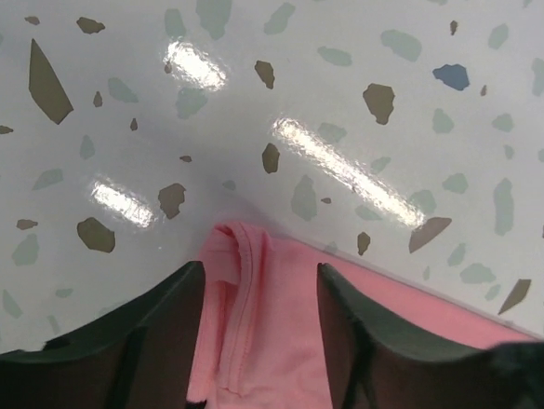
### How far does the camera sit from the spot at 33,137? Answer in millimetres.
158

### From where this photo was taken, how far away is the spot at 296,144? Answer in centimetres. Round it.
17

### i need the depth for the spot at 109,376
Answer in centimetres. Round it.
6

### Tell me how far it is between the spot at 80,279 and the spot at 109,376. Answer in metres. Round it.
0.13

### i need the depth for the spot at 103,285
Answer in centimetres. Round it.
18

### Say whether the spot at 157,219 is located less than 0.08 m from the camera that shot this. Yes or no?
no

